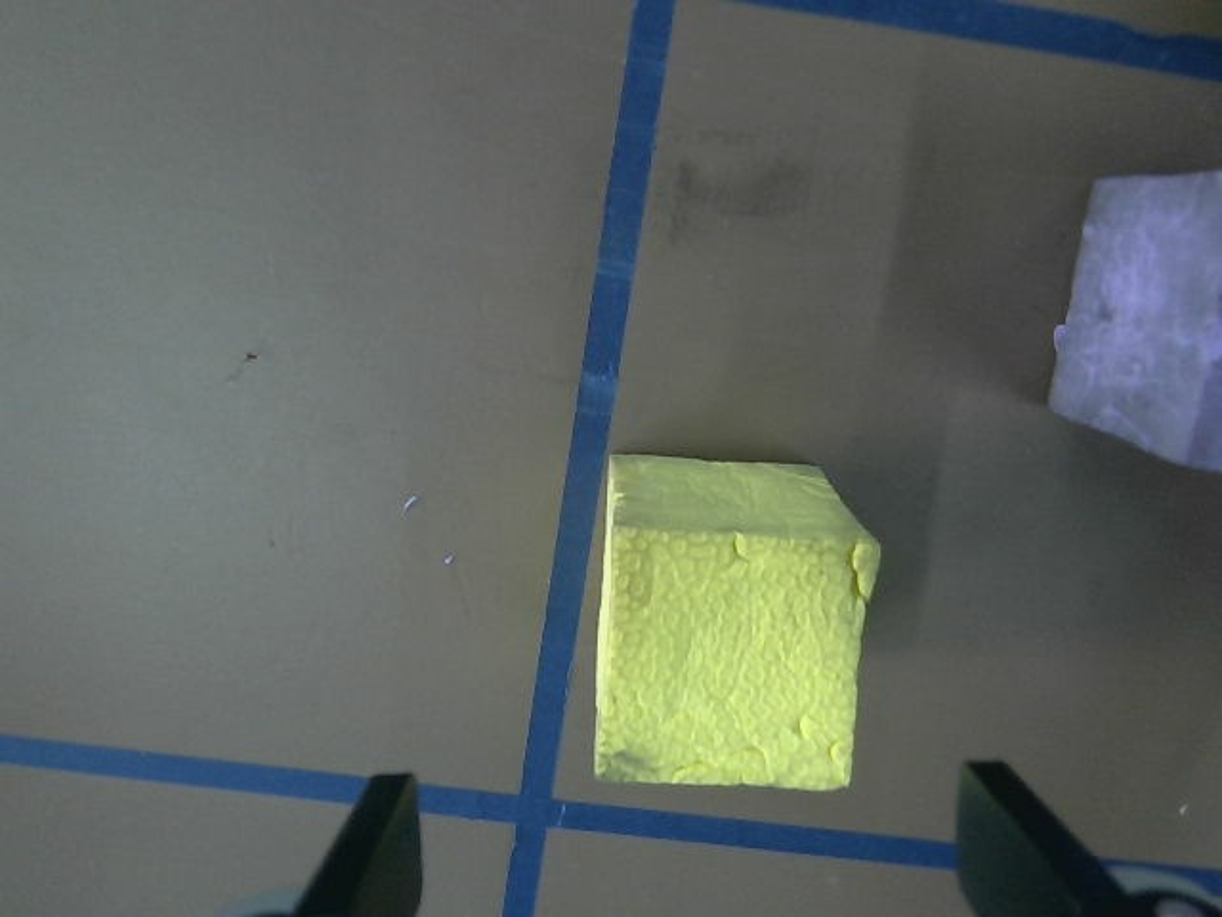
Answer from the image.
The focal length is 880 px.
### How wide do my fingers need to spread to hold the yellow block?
2.2in

